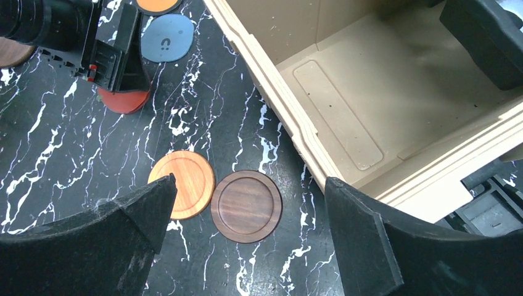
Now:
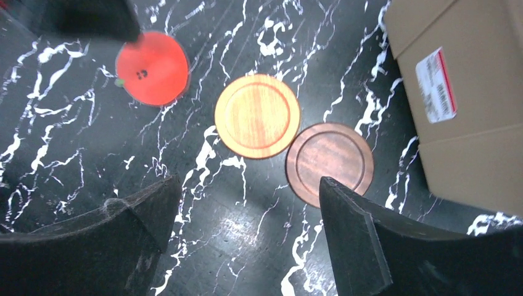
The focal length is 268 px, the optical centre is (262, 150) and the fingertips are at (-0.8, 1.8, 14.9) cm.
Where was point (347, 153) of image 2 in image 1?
[256, 191]
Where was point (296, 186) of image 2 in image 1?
[224, 230]
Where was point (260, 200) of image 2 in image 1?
[200, 250]
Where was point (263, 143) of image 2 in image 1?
[190, 203]
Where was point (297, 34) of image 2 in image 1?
[197, 112]
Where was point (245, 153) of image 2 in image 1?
[178, 216]
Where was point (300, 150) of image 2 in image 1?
[219, 200]
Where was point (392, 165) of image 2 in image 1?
[296, 189]
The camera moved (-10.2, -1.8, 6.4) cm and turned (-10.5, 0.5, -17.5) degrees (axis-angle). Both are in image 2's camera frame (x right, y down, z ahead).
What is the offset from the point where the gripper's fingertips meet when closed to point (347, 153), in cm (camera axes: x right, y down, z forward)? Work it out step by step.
In image 1: (256, 191)
Lens distortion: small
With the camera's turn undone = (256, 191) rotated by (10.5, -0.5, 17.5) degrees = (249, 138)
Shift in x = 249 − 347 = -98 px
Pixels from centre = 249 − 262 = -13 px
Depth = (focal length × move right − pixels from centre × move ahead) / shift = (268 × (-10.2) − (-13) × 6.4) / (-98) = (-2733.6 − (-83.2)) / (-98) = -2650.4 / (-98) = 27.0 cm
Right of the camera = (x − centre x) × depth / focal length = (347 − 262) × 27.0 / 268 = 8.6 cm
Down from the camera = (y − centre y) × depth / focal length = (153 − 150) × 27.0 / 268 = 0.3 cm
Offset = (right, down, depth) − fingertips = (8.6, 0.3, 27.0) − (-0.8, 1.8, 14.9) = (9.4, -1.5, 12.1) cm
Would closing now pinch that exact spot? no
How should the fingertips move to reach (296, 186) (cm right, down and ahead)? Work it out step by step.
In image 1: (224, 230)
Lens distortion: small
With the camera's turn undone = (224, 230) rotated by (10.5, -0.5, 17.5) degrees = (209, 165)
Shift in x = 209 − 296 = -87 px
Pixels from centre = 209 − 262 = -53 px
Depth = (focal length × move right − pixels from centre × move ahead) / shift = (268 × (-10.2) − (-53) × 6.4) / (-87) = (-2733.6 − (-339.2)) / (-87) = -2394.4 / (-87) = 27.5 cm
Right of the camera = (x − centre x) × depth / focal length = (296 − 262) × 27.5 / 268 = 3.5 cm
Down from the camera = (y − centre y) × depth / focal length = (186 − 150) × 27.5 / 268 = 3.7 cm
Offset = (right, down, depth) − fingertips = (3.5, 3.7, 27.5) − (-0.8, 1.8, 14.9) = (4.3, 1.9, 12.6) cm
Would closing now pinch that exact spot? no
